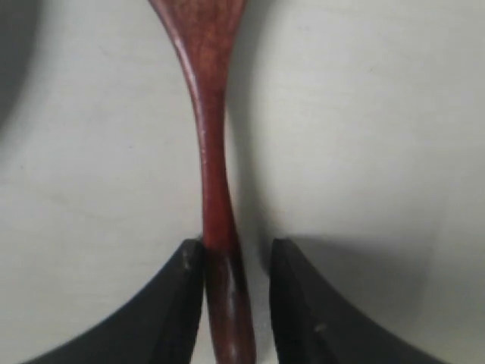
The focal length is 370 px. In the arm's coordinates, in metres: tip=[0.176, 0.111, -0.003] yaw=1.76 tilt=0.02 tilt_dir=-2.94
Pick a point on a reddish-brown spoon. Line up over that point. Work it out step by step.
Reddish-brown spoon: at (201, 26)
Where the gripper would land: (239, 265)
Offset right in the image ~ -0.011 m
Offset up in the image ~ 0.071 m
Image right, in the arm's axes = (cos(yaw), sin(yaw)) = (cos(1.76), sin(1.76)) = (-0.188, 0.982)
Image up, in the arm's axes = (-sin(yaw), cos(yaw)) = (-0.982, -0.188)
Move = offset right * image right + offset up * image up = -0.011 * (-0.188, 0.982) + 0.071 * (-0.982, -0.188) = (-0.068, -0.024) m
Goal = tip + move = (0.176, 0.111) + (-0.068, -0.024) = (0.108, 0.087) m
Distance to move = sqrt((-0.068)**2 + (-0.024)**2) = 0.072 m
Lined up already (within 0.02 m)? 0.072 >= 0.02, so no
